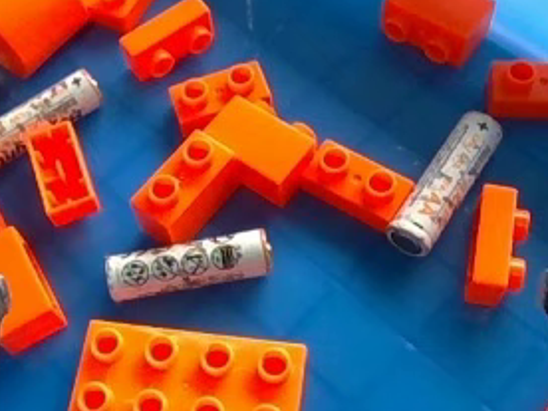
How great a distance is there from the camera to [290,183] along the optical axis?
0.760 ft

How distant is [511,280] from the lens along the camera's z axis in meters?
0.215

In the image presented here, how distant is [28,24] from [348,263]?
0.425 ft

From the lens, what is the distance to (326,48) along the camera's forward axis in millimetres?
261

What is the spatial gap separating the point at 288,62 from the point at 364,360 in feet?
0.338

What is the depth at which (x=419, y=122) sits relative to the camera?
245 mm

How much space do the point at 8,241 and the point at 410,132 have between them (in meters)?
0.124

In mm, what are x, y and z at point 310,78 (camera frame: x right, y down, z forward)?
(11, -41, 256)

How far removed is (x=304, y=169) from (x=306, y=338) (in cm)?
5.1

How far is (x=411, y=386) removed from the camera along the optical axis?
0.207 meters

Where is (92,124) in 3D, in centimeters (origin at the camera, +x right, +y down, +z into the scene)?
(-6.0, -2.7, 25.6)

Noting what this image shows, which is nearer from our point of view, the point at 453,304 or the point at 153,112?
the point at 453,304

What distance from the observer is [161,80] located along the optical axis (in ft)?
0.865

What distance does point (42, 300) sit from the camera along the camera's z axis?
0.213 meters

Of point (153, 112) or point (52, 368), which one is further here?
point (153, 112)

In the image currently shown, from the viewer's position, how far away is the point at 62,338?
0.721 feet

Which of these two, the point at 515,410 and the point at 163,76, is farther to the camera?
the point at 163,76

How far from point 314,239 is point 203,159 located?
0.039 m

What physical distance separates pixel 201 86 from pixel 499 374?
0.123m

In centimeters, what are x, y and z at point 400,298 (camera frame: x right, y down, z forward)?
(3.4, 2.6, 21.8)

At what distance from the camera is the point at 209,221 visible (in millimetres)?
238
